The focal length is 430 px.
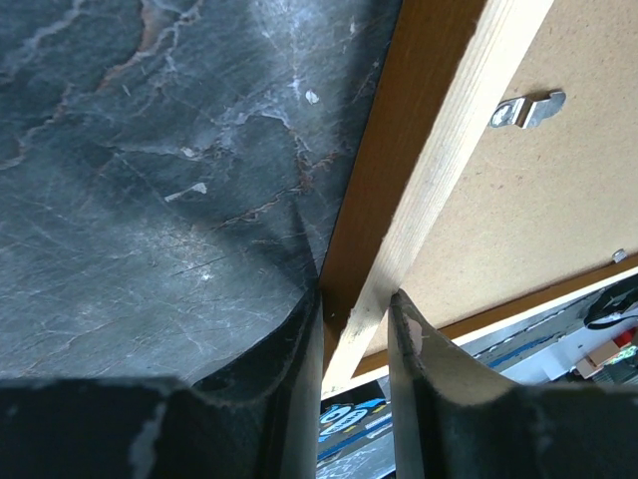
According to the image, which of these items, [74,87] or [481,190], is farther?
[481,190]

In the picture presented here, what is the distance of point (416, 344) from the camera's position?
3.52 inches

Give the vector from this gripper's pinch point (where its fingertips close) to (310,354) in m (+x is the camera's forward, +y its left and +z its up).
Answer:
(-0.053, 0.015, -0.006)

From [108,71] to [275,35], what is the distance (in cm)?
2.8

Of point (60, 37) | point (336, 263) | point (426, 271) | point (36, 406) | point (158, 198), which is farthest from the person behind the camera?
point (426, 271)

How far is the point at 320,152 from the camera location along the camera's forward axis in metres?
0.10

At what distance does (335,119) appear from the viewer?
9.6 centimetres

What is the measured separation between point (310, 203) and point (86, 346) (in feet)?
0.24

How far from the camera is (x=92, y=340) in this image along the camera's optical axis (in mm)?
125

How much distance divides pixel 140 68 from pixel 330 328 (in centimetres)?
9.8

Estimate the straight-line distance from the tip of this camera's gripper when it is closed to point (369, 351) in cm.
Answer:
5.7

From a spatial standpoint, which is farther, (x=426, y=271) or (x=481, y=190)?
(x=426, y=271)

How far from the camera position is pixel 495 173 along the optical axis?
129 millimetres

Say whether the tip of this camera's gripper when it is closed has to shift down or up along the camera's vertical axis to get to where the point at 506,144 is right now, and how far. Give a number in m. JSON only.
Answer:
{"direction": "up", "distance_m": 0.047}

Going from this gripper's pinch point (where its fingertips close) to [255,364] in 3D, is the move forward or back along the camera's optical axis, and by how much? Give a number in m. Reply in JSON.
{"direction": "back", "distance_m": 0.066}

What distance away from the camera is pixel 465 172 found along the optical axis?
0.401ft

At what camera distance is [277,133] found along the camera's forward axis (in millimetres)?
93

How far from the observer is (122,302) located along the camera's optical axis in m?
0.12

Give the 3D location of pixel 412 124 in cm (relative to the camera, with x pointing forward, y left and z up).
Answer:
(8.8, -1.9, 2.4)

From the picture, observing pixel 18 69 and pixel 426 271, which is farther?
pixel 426 271

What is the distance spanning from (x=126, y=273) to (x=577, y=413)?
0.10 m

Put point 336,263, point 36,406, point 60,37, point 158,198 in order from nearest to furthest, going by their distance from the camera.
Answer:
1. point 36,406
2. point 60,37
3. point 158,198
4. point 336,263

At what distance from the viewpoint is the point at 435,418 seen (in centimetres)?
5.0

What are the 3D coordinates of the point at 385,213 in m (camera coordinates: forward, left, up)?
(0.103, -0.016, 0.006)

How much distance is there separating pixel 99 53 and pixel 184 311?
0.08 m

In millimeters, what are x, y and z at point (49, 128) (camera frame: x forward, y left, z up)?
(75, 44, 18)

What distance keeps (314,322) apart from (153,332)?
0.175ft
